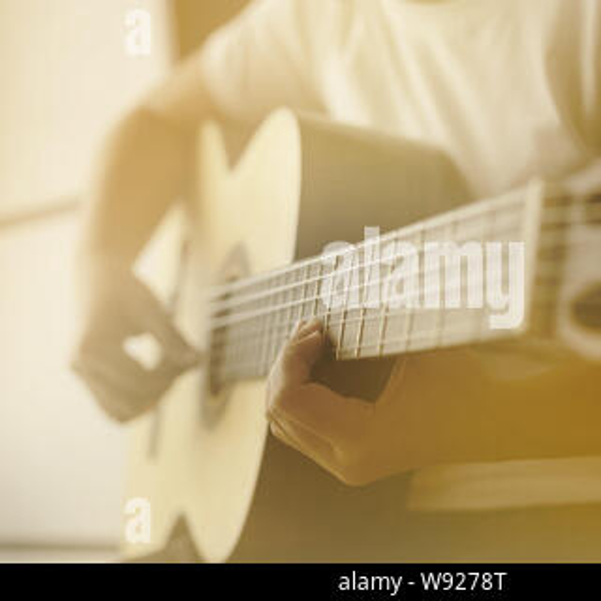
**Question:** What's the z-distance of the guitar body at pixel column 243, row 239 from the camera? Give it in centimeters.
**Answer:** 106.4

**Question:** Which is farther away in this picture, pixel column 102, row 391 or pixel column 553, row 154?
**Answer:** pixel column 102, row 391

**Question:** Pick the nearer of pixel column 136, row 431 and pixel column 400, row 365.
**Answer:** pixel column 400, row 365

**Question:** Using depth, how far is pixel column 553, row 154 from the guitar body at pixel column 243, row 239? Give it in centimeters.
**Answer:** 30.0

